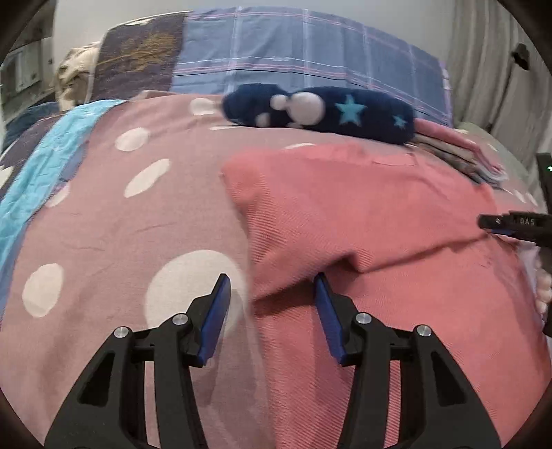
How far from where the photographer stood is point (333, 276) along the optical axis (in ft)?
0.424

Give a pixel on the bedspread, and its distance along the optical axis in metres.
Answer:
(120, 225), 0.168 metres

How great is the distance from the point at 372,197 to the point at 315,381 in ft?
0.553

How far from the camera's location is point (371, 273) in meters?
0.136

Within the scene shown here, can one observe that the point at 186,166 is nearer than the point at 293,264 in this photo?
No

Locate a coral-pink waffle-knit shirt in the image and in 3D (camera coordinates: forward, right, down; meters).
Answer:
(362, 214), at (0.173, 0.077, -0.009)

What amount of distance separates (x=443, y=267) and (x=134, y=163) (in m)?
0.409

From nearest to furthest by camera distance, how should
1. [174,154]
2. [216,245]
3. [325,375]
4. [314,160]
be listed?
1. [325,375]
2. [216,245]
3. [314,160]
4. [174,154]

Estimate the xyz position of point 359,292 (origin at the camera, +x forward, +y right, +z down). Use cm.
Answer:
(12.4, 5.5, 4.3)

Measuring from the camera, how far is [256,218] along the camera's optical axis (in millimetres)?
144

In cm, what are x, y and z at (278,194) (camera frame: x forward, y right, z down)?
(15.0, 0.4, -2.2)

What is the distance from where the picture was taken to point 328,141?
284 millimetres

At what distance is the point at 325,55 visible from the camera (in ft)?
2.203

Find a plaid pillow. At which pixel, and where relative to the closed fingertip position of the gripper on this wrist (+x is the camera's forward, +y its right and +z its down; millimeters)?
(293, 55), offset (536, 83, -728)

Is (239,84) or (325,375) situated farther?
(239,84)

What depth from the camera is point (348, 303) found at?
0.087 meters

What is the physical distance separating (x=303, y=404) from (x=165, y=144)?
0.369 m

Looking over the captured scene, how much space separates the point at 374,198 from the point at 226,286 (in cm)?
16.1

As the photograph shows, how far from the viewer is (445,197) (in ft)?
0.717

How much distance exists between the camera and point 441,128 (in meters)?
0.307
